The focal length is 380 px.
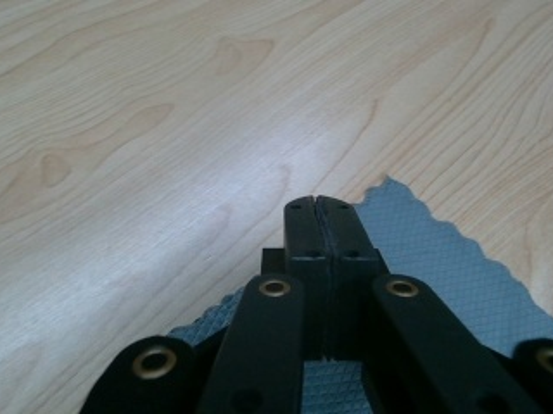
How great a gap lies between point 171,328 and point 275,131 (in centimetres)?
9.8

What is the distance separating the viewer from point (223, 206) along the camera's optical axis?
0.161 m

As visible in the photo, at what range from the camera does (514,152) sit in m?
0.196

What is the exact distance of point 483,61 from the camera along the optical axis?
0.221m

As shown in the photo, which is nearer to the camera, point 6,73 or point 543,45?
point 6,73

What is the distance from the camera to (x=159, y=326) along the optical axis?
0.454 ft

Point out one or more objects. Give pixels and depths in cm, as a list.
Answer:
- cloth [446,266]: 16.2 cm

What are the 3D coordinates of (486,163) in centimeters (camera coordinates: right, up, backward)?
(10.8, 2.3, -19.1)

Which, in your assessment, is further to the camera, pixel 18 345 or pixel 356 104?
pixel 356 104

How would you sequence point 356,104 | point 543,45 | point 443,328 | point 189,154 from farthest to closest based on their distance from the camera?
1. point 543,45
2. point 356,104
3. point 189,154
4. point 443,328

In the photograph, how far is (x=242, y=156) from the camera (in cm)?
17.2

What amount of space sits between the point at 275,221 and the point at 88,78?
11.1 centimetres

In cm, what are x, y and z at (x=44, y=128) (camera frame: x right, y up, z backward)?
(-10.1, 3.4, -16.3)

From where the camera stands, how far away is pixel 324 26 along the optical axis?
21.3cm

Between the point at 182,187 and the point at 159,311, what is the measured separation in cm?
5.2

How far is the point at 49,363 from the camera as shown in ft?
0.422

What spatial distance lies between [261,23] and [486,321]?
0.184 meters

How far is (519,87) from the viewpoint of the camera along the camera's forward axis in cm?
21.6
